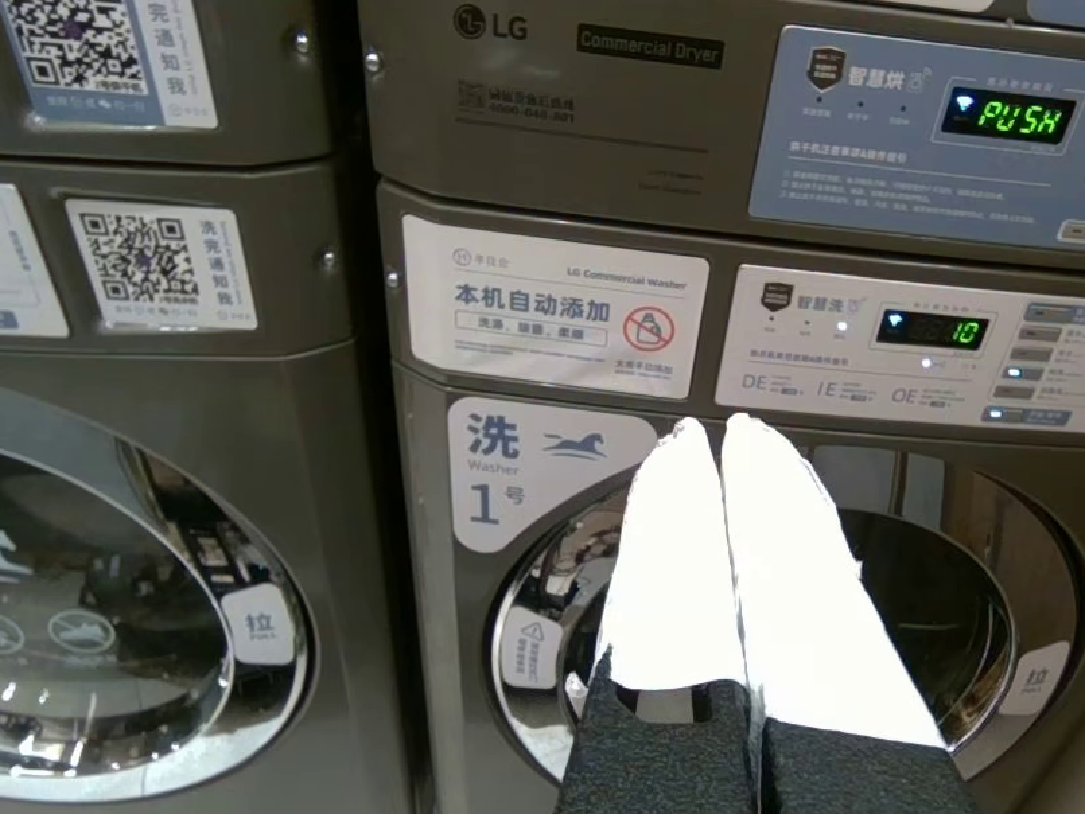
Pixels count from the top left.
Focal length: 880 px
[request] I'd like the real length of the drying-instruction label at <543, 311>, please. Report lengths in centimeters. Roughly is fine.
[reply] About 19 centimeters
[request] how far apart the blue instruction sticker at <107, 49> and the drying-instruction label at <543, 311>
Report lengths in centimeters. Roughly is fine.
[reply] About 27 centimeters
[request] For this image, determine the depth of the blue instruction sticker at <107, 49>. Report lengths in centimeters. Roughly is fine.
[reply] About 47 centimeters
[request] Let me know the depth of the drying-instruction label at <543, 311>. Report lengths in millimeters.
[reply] About 560 millimeters
